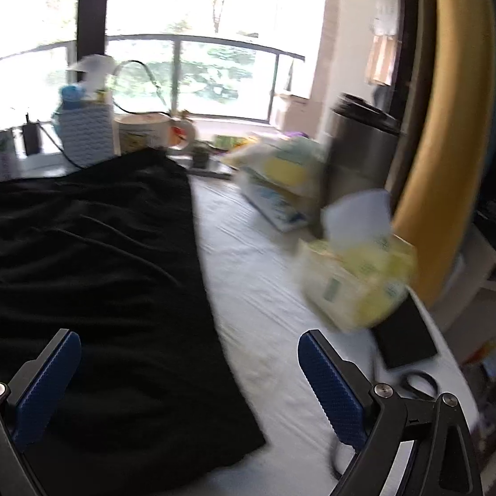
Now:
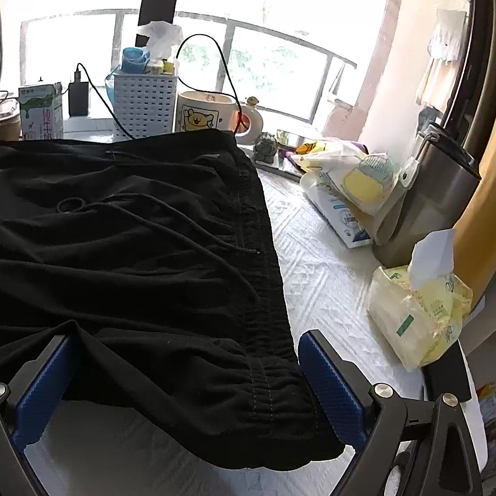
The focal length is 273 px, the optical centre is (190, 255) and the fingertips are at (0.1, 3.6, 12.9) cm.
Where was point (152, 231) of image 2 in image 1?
[89, 246]
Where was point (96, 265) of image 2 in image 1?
[48, 279]
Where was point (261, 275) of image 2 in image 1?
[183, 267]
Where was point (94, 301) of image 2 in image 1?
[46, 307]
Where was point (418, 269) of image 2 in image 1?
[340, 235]
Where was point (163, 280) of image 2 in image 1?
[98, 284]
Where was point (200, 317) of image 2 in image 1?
[129, 309]
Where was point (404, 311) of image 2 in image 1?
[329, 277]
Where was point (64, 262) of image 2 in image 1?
[23, 281]
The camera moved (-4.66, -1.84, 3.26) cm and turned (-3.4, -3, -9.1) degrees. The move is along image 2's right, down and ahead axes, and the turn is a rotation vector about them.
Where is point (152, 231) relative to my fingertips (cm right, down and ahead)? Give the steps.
Match in image 1: (89, 246)
Lens distortion: too large to triangulate
Estimated depth ≈ 21.0 cm
Right of the camera = (x - centre x) · depth / focal length = (152 - 190) · 21.0 / 273 = -2.9 cm
Down from the camera = (y - centre y) · depth / focal length = (231 - 255) · 21.0 / 273 = -1.8 cm
Offset = (right, down, depth) - fingertips = (-2.9, -1.8, 21.0) - (0.1, 3.6, 12.9) = (-3.0, -5.4, 8.1) cm
Between the fingers? no
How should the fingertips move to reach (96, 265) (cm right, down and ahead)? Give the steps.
Match in image 1: (48, 279)
Lens distortion: too large to triangulate
Estimated depth ≈ 18.9 cm
Right of the camera ≈ -6.7 cm
Down from the camera ≈ 0.7 cm
Offset = (right, down, depth) - fingertips = (-6.7, 0.7, 18.9) - (0.1, 3.6, 12.9) = (-6.8, -2.9, 6.0) cm
Between the fingers? no
